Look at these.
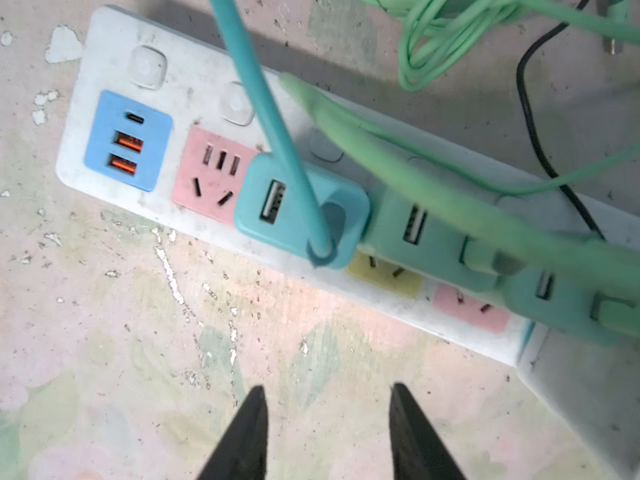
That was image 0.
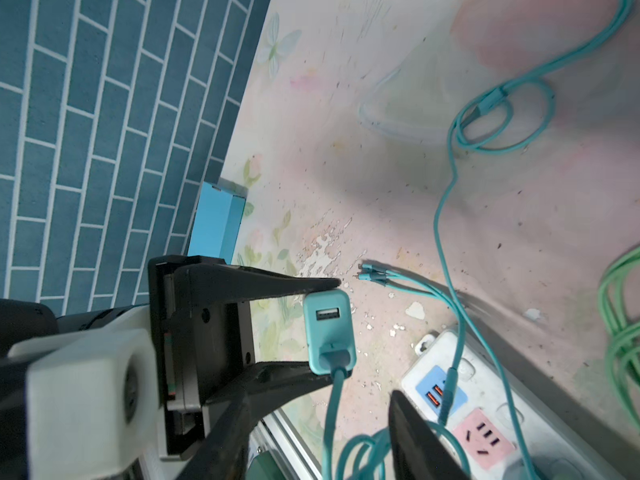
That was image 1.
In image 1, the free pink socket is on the right.
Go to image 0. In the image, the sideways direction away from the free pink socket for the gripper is right.
